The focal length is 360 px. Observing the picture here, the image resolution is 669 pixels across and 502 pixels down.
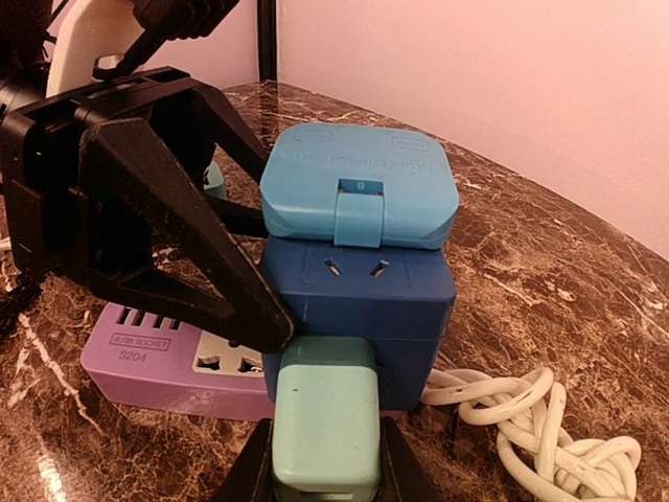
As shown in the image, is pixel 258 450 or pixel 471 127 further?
pixel 471 127

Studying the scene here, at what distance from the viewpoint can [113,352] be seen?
146mm

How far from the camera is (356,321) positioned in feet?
0.334

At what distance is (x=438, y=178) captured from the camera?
0.377ft

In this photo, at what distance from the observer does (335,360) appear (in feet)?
0.307

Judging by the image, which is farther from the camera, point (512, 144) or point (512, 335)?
point (512, 144)

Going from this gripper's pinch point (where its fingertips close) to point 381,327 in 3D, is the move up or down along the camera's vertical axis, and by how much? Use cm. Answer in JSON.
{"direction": "up", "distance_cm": 3.0}

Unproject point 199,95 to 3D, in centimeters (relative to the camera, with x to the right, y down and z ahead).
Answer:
(-5.0, -6.2, 12.8)

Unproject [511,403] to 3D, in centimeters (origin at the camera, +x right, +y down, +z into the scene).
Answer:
(8.0, 6.5, 13.1)

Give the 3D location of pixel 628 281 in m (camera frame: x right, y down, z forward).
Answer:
(0.268, 0.026, 0.237)

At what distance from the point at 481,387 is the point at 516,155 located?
0.361 metres

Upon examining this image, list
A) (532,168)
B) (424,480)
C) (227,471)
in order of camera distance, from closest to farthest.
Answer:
(424,480), (227,471), (532,168)

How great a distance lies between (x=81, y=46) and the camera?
0.360ft

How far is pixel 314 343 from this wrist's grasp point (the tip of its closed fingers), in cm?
2.7

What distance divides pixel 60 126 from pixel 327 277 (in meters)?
0.095

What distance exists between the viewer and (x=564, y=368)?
0.581ft

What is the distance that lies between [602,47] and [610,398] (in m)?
0.349

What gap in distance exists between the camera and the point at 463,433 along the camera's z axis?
0.499 feet

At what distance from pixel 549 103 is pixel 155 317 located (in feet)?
1.450

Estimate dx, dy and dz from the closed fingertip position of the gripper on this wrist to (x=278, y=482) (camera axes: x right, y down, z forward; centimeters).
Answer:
(-1.1, -0.1, -2.6)

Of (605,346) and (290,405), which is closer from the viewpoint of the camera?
(290,405)

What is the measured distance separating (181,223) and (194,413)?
0.110 metres

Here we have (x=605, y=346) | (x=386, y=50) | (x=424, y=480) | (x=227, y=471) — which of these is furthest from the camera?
(x=386, y=50)

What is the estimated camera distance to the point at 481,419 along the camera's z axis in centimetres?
13.6

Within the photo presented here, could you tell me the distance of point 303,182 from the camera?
0.371ft

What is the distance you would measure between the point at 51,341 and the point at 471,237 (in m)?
0.318

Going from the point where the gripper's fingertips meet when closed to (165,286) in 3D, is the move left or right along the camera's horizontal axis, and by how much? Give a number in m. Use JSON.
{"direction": "left", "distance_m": 0.053}
